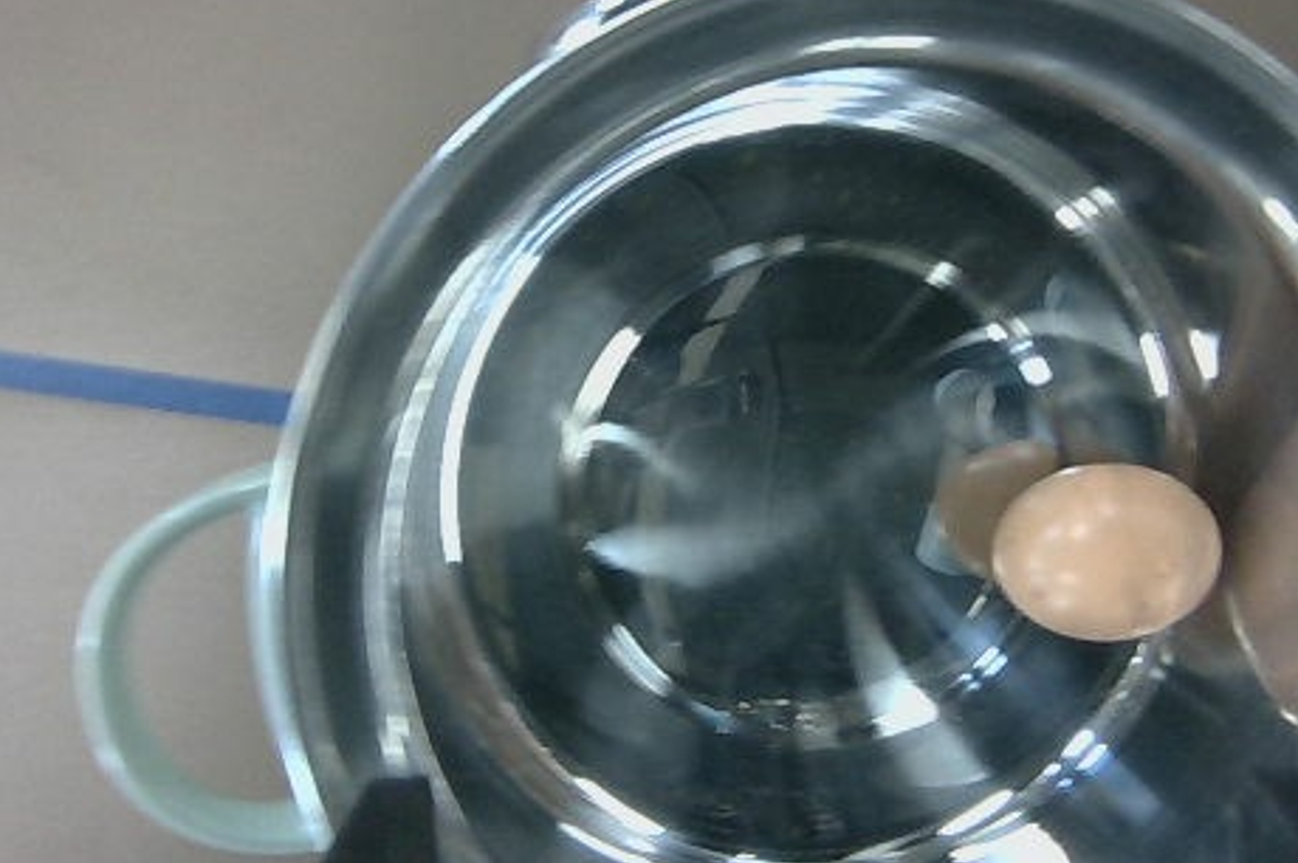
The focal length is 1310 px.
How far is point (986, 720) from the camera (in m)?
0.34
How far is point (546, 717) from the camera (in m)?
0.31
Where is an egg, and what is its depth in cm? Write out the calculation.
Location: (1104, 548)
Edges: (991, 552), (1220, 552)
Span in the image = 1220 - 991 = 229 px
Physical span: about 5.4 cm
Distance from the camera = focal length * physical span / span in the image = 1310 * 5.4 / 229 = 30.9 cm
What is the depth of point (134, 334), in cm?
33.5
